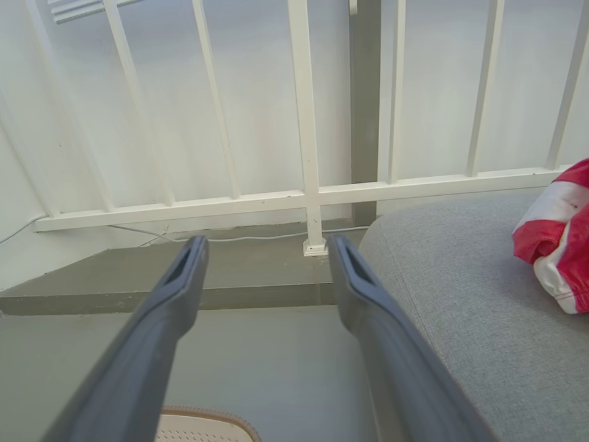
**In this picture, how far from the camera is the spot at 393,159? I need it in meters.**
0.742

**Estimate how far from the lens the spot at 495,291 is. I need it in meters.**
0.311

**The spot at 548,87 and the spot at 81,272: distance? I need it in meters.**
1.432

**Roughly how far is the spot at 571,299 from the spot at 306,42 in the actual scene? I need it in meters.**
0.598

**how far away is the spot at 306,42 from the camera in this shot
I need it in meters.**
0.623

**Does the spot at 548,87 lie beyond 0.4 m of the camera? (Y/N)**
Y

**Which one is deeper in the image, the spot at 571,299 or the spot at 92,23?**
spot at 92,23

